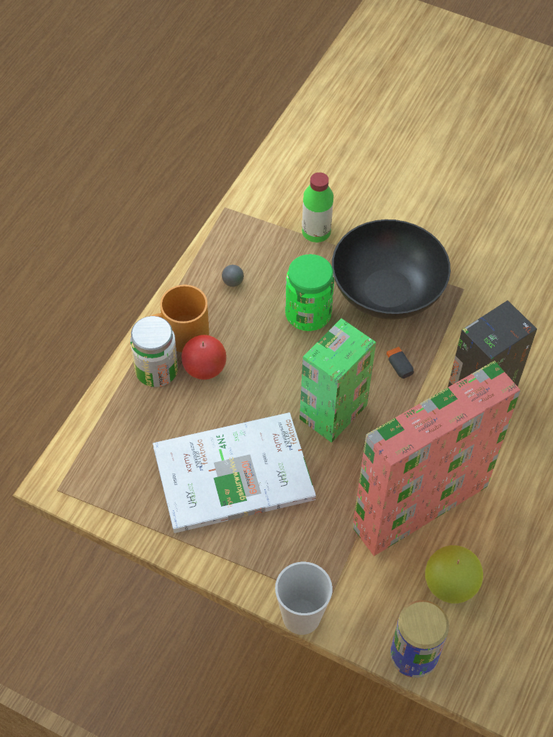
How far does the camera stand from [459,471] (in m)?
1.687

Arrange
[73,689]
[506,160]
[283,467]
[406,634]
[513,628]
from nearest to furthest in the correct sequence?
1. [406,634]
2. [513,628]
3. [283,467]
4. [506,160]
5. [73,689]

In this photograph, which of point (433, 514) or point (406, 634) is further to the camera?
point (433, 514)

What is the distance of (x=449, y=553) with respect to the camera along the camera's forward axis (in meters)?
1.682

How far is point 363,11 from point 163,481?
43.02 inches

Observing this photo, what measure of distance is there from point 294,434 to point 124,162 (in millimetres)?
1570

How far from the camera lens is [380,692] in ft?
8.041

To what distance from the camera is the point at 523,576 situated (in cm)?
174.2

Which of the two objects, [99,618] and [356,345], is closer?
[356,345]

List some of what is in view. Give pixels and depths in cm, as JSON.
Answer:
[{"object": "jar", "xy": [154, 351], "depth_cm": 181.8}, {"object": "plug", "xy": [400, 363], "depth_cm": 191.3}]

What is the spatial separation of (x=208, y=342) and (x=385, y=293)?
0.322 meters

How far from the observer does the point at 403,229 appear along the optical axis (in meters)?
2.013

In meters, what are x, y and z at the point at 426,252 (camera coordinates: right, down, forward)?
(0.247, -0.192, 2.009)

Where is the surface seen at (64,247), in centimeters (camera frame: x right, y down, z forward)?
(-53.1, -30.2, 305.4)

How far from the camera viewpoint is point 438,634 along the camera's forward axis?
156.6 cm

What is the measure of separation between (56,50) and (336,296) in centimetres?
178.1

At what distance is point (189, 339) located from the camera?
1908mm

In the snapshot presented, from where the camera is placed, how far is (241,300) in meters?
1.996
